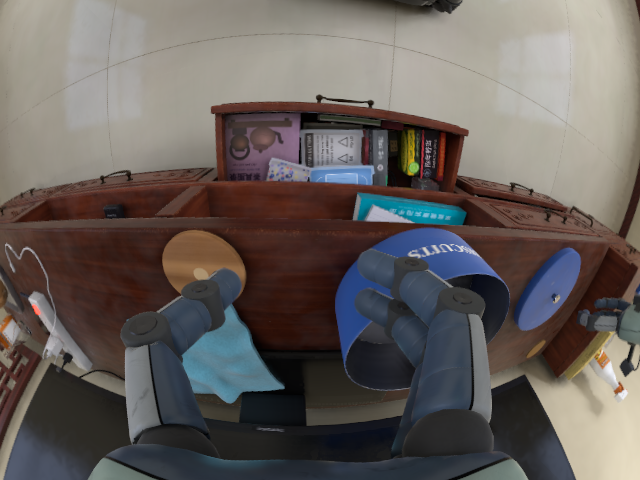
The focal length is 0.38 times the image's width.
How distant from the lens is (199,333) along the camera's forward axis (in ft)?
0.28

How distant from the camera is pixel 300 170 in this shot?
1.319 feet

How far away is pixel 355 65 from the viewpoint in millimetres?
475

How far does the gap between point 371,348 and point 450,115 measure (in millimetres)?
615

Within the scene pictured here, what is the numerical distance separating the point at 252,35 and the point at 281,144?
34.3cm

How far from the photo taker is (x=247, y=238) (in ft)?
0.78

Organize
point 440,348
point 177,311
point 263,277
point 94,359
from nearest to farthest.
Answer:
point 440,348 → point 177,311 → point 263,277 → point 94,359

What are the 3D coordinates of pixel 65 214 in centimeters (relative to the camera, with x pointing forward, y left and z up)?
(34.0, 59.5, 6.0)

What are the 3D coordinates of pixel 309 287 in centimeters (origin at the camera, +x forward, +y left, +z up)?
(27.4, 1.2, -5.4)

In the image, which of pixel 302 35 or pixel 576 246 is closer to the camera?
pixel 576 246

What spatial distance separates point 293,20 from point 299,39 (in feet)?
0.19

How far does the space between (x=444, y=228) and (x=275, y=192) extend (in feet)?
0.83

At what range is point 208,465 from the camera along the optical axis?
0.02 metres

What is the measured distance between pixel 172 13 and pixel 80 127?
45.7 cm

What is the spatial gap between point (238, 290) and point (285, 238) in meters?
0.12

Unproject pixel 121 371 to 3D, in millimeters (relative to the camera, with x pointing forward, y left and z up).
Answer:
(386, 481, -318)

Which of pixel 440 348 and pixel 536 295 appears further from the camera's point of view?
pixel 536 295

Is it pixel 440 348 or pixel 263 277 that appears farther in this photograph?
pixel 263 277

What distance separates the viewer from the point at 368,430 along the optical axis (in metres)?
0.31

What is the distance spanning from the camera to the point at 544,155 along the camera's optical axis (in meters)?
0.59

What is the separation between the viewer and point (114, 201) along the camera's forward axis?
34.7 cm

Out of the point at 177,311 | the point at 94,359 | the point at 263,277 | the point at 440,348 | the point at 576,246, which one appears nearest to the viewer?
the point at 440,348

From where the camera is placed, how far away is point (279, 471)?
0.93 inches
